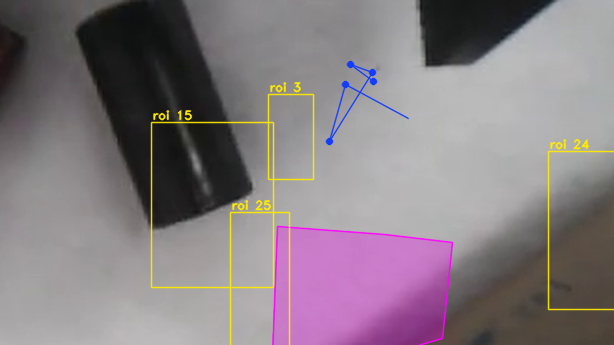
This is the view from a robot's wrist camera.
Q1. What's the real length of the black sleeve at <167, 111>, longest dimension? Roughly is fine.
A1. 0.03 metres

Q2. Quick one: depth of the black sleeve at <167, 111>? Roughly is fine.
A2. 0.13 metres

